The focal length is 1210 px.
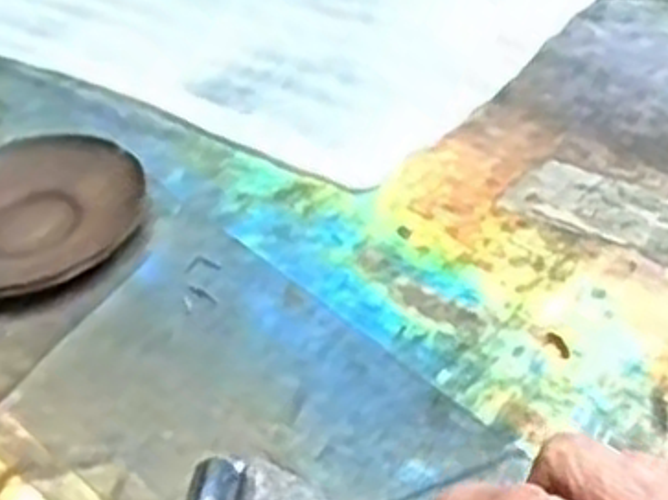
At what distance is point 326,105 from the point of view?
2.116 feet

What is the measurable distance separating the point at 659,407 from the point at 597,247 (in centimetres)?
10.1

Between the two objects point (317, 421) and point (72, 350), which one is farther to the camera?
point (72, 350)

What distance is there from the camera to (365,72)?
2.168 feet

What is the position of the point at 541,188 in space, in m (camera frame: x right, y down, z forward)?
(0.099, -0.029, 0.570)

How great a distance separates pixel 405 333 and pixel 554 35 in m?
0.246

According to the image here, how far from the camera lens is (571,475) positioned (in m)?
0.303

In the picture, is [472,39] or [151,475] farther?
[472,39]

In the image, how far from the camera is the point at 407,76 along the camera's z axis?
651mm

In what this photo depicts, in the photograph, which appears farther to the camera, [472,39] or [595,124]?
[472,39]

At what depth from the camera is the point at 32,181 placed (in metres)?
0.606

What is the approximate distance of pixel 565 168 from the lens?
22.85 inches

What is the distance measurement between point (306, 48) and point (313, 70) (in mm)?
23

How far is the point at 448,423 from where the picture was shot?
0.465m

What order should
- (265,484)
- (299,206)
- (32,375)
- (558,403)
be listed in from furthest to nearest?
1. (299,206)
2. (32,375)
3. (558,403)
4. (265,484)

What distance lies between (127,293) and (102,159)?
0.300 feet

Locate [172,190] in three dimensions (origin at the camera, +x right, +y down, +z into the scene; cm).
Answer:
(-7.9, -2.9, 59.8)

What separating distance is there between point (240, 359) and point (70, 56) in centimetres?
28.8

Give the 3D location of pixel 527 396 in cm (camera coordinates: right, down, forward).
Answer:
(7.6, 5.7, 47.0)

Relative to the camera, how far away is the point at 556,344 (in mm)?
490

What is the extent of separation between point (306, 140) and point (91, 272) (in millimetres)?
133

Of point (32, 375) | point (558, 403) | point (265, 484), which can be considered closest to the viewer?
point (265, 484)

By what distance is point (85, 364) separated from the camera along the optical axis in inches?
20.45
